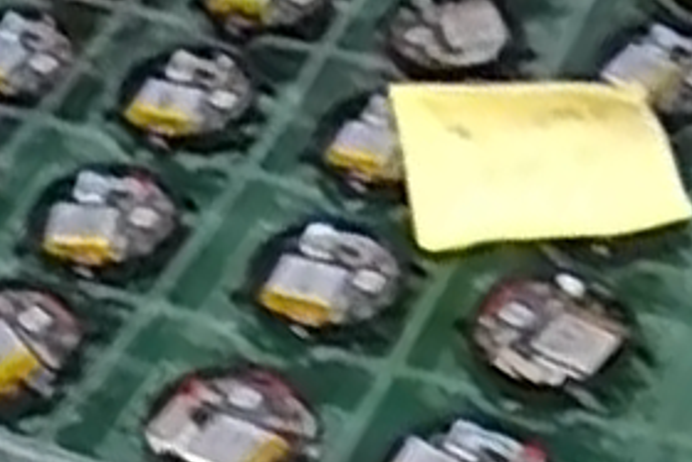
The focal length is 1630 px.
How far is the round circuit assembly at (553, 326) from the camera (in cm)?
43.5
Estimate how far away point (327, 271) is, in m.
0.451
